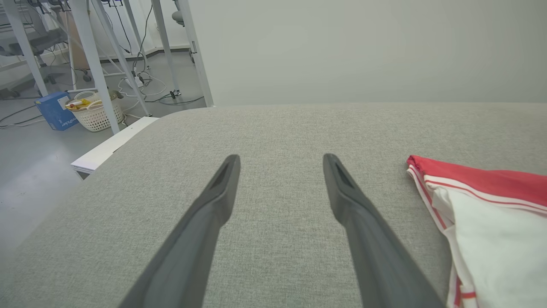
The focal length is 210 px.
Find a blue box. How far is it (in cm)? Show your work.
Pixel: (55, 111)
Edges: (50, 93), (63, 130)
Size in the image = sqrt((63 - 50)^2 + (130 - 93)^2) = 39 px
True size: about 23.8 cm
Distance = focal length * true size / size in the image = 210 * 23.8 / 39 = 128.2 cm
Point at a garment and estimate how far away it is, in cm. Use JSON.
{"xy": [492, 214], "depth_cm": 16.9}
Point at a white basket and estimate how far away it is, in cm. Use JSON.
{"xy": [96, 115], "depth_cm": 117.4}
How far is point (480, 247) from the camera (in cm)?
15.3
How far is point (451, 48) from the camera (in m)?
0.54
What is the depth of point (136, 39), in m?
2.06
